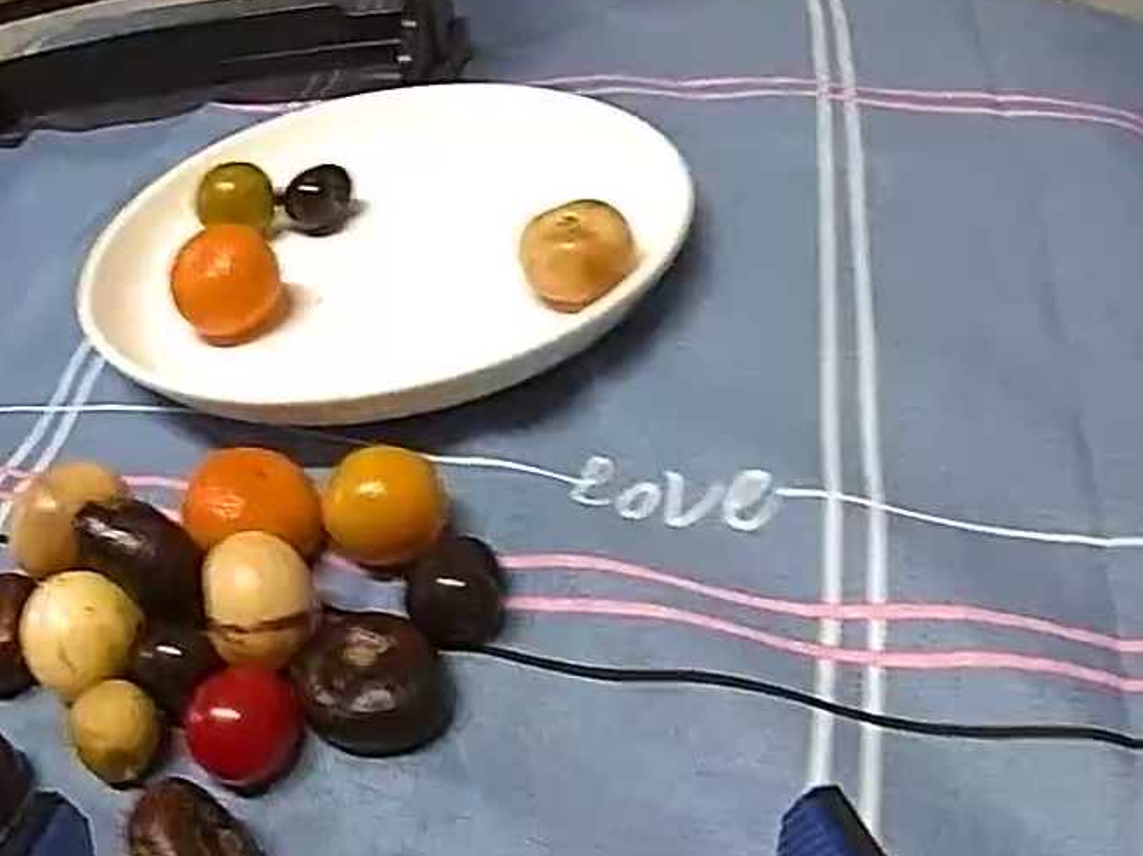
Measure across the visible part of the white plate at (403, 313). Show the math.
Real size ~ 25.3 cm
Edge pixels: (82, 324), (690, 184)
Size in pixels = sqrt((690 - 82)**2 + (324 - 184)**2) = 624 px
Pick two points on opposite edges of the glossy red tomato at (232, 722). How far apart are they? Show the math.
Real size ~ 3.1 cm
Edge pixels: (188, 709), (300, 743)
Size in pixels = sqrt((300 - 188)**2 + (743 - 709)**2) = 117 px
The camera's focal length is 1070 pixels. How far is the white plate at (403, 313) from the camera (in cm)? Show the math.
Depth = focal length * real size / size in pixels = 1070 * 25.3 / 624 = 43.4 cm
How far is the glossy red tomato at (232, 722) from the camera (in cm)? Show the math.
Depth = focal length * real size / size in pixels = 1070 * 3.1 / 117 = 28.4 cm
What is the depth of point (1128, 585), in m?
0.260
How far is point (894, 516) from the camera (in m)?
0.299
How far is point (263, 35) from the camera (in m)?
0.572
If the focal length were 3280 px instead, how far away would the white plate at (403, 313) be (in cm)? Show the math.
Depth = focal length * real size / size in pixels = 3280 * 25.3 / 624 = 133.0 cm
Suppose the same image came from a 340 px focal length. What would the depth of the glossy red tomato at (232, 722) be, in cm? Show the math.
Depth = focal length * real size / size in pixels = 340 * 3.1 / 117 = 9.0 cm
